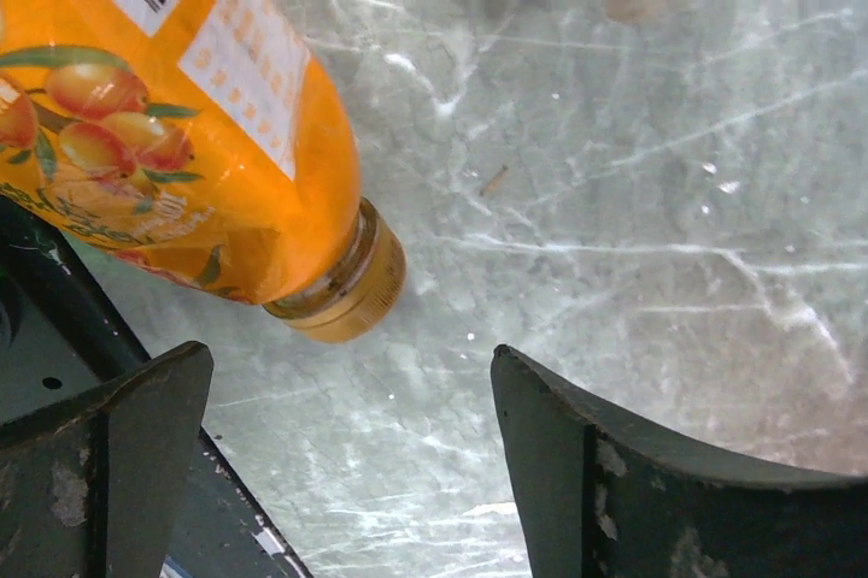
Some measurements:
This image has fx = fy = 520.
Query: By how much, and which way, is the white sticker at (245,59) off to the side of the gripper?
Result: left by 1.4cm
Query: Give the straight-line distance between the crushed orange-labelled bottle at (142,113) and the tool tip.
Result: about 9.1cm
